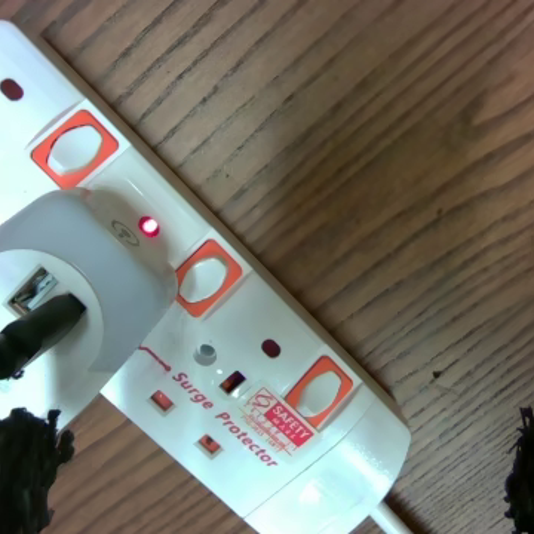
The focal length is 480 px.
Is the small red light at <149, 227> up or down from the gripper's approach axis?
Up
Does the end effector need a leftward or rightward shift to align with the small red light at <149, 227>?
Left
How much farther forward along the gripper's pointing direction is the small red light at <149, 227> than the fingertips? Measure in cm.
Approx. 7 centimetres
